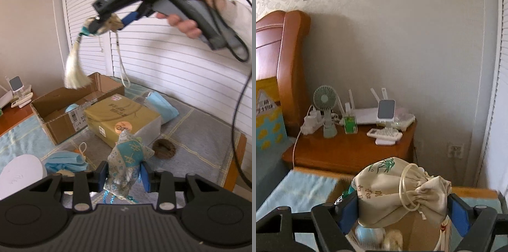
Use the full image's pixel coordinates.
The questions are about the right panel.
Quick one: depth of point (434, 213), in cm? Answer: 12 cm
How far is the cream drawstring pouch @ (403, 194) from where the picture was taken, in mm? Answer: 123 mm
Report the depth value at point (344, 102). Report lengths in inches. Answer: 40 in
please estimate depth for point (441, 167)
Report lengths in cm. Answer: 105 cm
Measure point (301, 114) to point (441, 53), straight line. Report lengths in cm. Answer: 69 cm
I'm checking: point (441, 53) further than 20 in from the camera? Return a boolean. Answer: true
